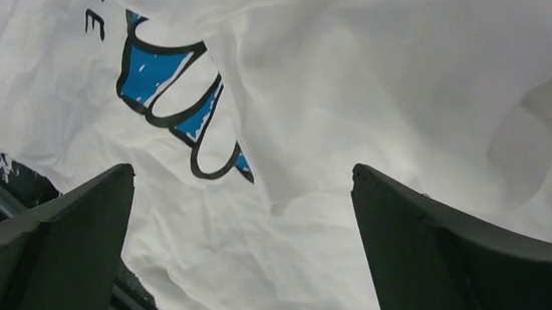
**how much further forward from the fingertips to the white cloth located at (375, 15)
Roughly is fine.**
Around 100 mm.

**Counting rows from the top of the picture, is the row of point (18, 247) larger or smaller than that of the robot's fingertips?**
Larger.

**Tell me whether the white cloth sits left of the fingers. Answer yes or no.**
No.

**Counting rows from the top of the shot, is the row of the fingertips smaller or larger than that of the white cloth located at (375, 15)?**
Larger.

